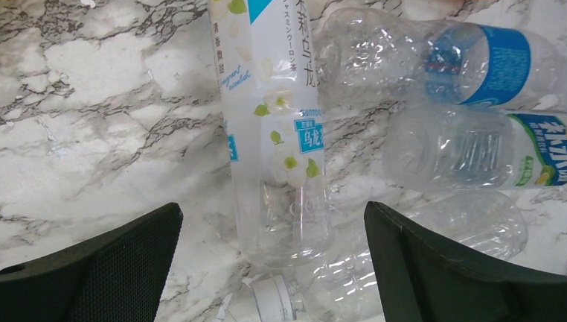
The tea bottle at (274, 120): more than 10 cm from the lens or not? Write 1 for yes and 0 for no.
1
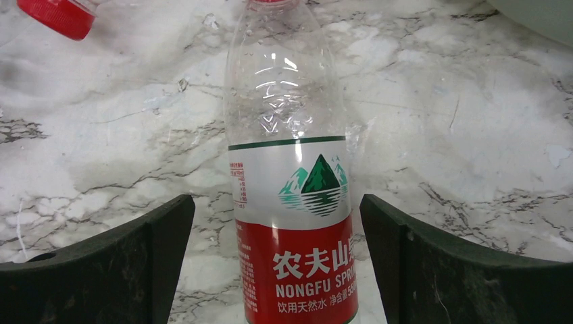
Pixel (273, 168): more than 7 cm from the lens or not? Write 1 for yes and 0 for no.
1
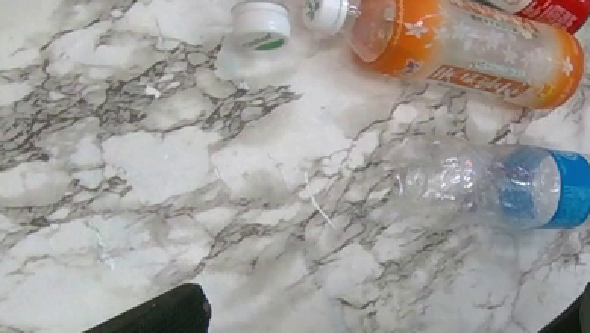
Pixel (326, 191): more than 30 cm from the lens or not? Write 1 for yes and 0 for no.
1
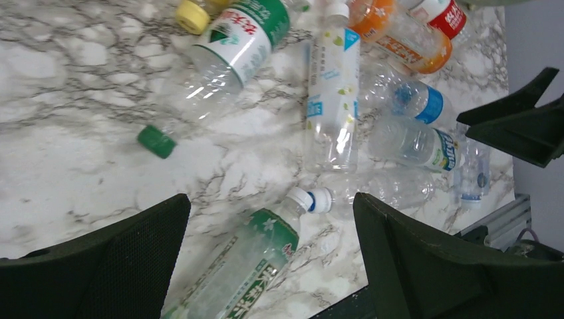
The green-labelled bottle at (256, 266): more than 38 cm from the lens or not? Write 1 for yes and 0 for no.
0
